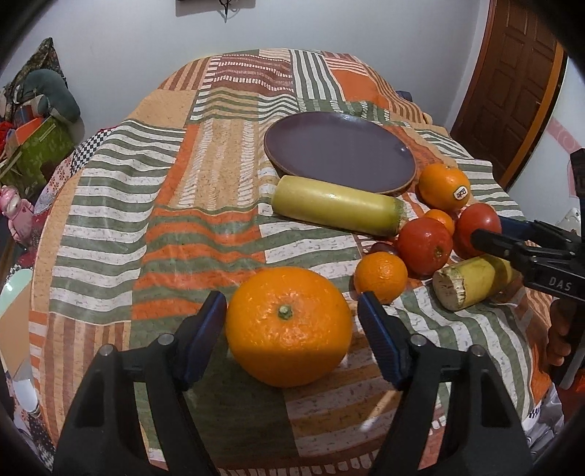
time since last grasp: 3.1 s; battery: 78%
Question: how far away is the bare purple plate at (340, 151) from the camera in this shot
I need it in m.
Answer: 0.271

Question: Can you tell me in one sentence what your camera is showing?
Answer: A dark gripper is around a large orange fruit above a striped cloth, with a dark plate and more fruit-like items further back.

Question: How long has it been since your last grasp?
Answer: 3.1 s

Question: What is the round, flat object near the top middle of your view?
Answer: An empty dark purple plate

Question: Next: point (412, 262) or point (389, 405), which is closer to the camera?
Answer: point (389, 405)

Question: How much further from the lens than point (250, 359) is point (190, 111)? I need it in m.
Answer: 0.224

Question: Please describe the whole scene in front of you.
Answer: A surface covered with an orange, green and cream striped cloth holds a dark plate and a cluster of round red and orange fruits and greenish-yellow pieces. A large orange fruit sits between black gripper fingers in the foreground, while a second black gripper reaches in from the right near a person's hand. Behind are a pale wall, a brown door and assorted items piled on the left.

